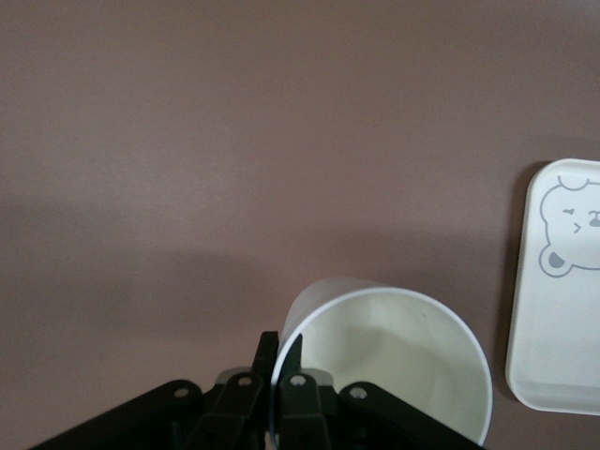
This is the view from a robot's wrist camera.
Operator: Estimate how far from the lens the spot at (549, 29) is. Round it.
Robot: 32cm
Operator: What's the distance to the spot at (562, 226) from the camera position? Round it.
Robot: 32cm
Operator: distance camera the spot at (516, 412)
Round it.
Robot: 33cm
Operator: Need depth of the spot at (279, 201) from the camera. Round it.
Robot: 32cm
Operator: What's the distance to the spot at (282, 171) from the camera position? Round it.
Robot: 32cm
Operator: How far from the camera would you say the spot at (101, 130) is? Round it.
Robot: 31cm
